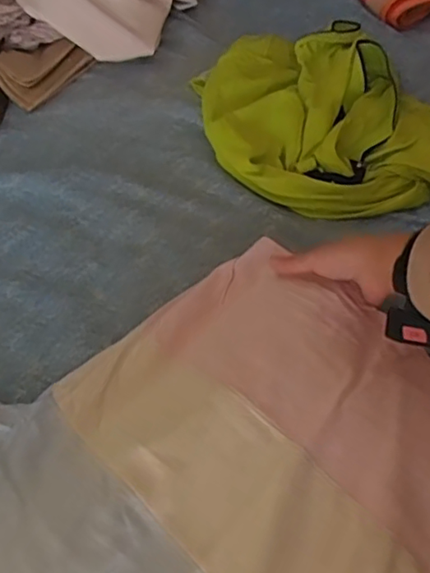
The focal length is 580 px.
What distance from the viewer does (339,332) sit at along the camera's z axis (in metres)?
0.571

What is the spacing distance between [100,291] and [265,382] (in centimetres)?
25.8

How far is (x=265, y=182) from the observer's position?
74.4cm

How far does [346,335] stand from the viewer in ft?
1.865

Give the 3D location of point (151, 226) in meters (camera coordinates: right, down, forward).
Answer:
(-0.081, -0.078, 0.748)

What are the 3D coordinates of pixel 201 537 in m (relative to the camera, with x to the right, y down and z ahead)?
(-0.010, 0.198, 0.470)

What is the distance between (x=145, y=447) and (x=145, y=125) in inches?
20.53

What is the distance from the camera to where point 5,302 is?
70.0 cm

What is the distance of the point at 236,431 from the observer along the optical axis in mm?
514

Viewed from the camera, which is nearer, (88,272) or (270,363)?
(270,363)

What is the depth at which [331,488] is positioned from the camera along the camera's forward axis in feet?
1.576

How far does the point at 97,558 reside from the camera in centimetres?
46.8

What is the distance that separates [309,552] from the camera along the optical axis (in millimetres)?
454

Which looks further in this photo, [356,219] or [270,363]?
[356,219]

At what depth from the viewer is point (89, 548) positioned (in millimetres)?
473

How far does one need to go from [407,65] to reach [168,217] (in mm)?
454

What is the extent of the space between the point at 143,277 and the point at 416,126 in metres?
0.415

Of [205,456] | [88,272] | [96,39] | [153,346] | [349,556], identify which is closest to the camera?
[349,556]

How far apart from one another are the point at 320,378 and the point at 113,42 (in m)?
0.668

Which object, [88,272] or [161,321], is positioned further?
[88,272]

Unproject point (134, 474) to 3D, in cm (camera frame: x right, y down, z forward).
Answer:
(-6.8, 16.0, 50.6)

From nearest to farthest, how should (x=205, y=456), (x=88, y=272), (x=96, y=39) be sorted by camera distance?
(x=205, y=456) → (x=88, y=272) → (x=96, y=39)

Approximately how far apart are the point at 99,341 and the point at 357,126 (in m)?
0.451
